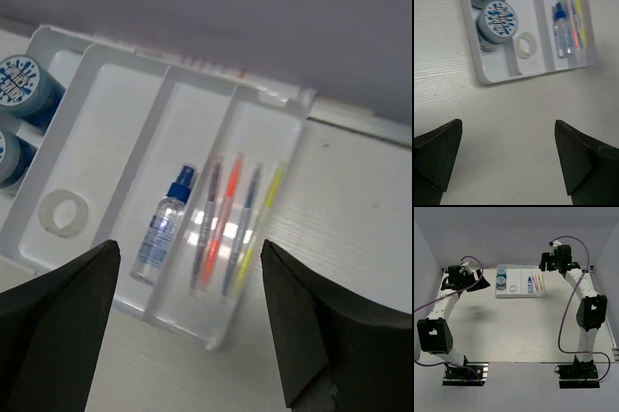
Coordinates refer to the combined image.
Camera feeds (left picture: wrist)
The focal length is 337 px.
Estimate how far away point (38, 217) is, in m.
0.39
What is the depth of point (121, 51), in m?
0.38
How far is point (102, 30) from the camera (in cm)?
41.2
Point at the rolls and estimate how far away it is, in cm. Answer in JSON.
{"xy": [22, 84], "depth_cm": 35.0}
